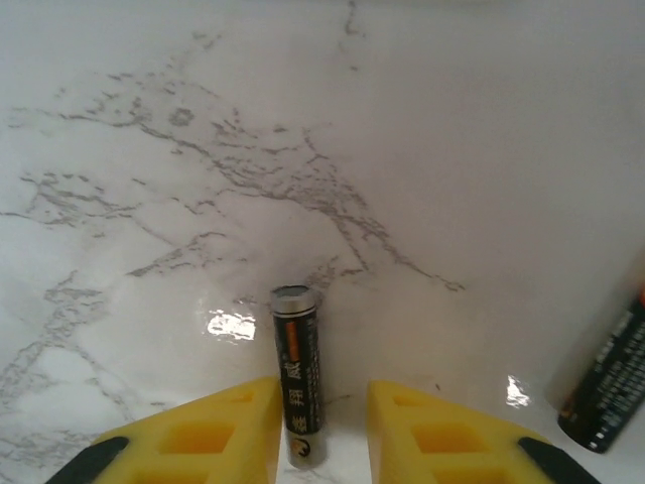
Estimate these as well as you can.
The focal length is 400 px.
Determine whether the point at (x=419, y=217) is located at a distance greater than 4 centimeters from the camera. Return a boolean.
true

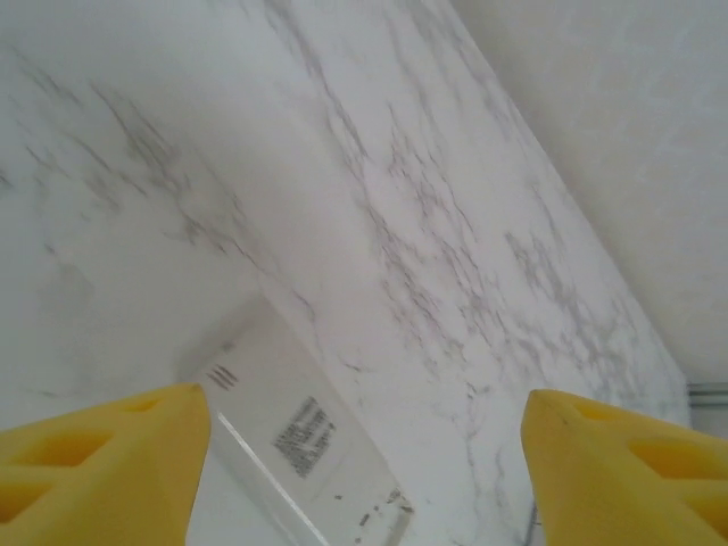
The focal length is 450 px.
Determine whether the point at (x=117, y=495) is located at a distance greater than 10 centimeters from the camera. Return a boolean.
false

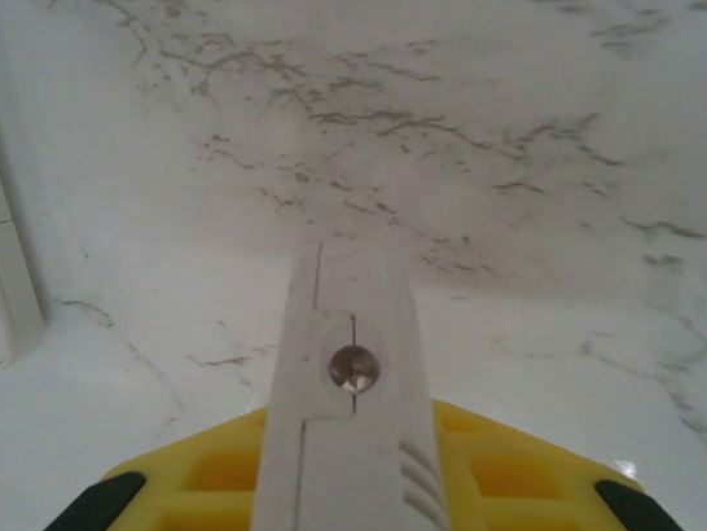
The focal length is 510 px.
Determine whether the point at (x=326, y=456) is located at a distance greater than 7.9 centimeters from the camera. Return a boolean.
false

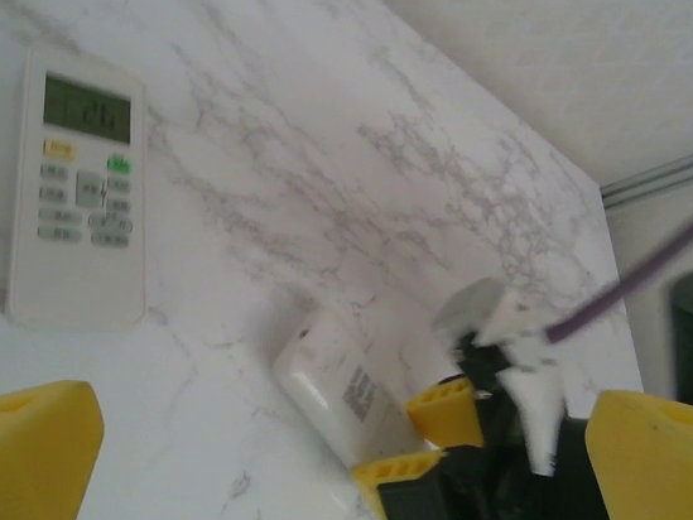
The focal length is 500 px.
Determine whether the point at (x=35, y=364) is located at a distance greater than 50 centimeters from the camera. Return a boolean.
false

